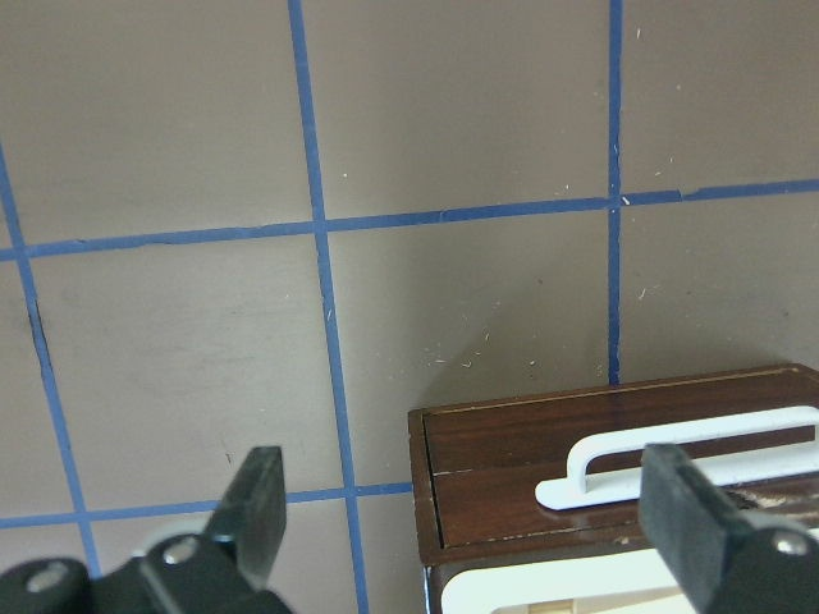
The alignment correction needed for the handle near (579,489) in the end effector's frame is 78 mm to the right and 106 mm down.
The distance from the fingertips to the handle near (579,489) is 218 mm.
